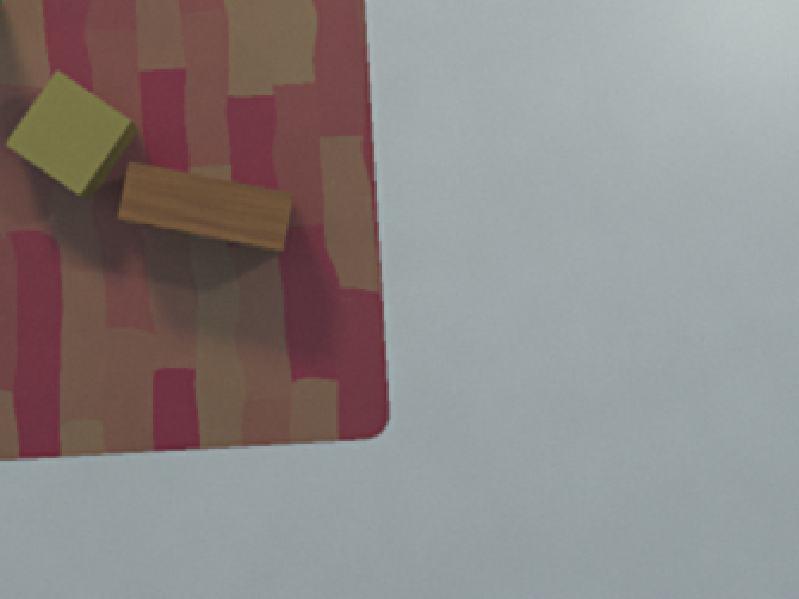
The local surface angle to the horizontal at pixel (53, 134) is 0°.
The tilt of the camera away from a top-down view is 4°.
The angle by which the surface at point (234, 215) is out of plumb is 90°.
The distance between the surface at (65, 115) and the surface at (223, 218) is 115 millimeters.
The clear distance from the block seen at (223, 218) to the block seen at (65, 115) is 15 millimeters.
